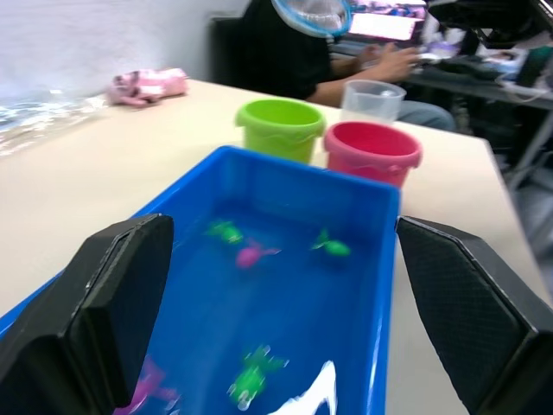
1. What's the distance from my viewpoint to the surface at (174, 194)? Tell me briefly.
The surface at (174, 194) has a depth from the camera of 289 millimetres.
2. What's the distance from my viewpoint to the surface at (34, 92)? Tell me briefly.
The surface at (34, 92) has a depth from the camera of 620 millimetres.
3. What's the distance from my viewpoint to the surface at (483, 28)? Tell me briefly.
The surface at (483, 28) has a depth from the camera of 292 millimetres.
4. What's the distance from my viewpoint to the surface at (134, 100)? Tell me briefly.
The surface at (134, 100) has a depth from the camera of 684 millimetres.
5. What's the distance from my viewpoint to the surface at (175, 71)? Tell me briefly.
The surface at (175, 71) has a depth from the camera of 759 millimetres.
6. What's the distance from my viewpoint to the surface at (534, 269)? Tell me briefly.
The surface at (534, 269) has a depth from the camera of 383 millimetres.
